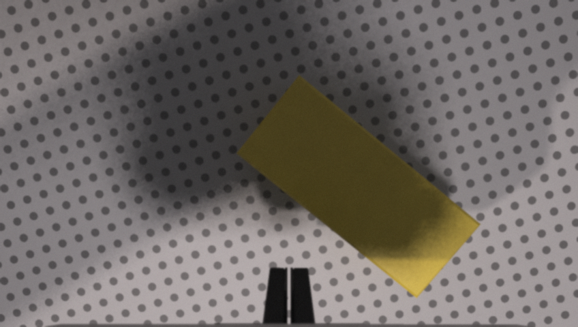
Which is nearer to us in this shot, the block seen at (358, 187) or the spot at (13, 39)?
The block seen at (358, 187).
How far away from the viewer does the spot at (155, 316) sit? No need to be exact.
Around 203 mm.
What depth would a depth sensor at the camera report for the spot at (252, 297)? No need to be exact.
Around 201 mm.
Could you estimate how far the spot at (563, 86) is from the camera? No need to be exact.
Around 192 mm.
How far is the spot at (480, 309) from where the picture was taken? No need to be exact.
Around 201 mm.
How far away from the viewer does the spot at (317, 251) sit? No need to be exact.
Around 199 mm.
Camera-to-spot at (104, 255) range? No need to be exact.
Around 200 mm.
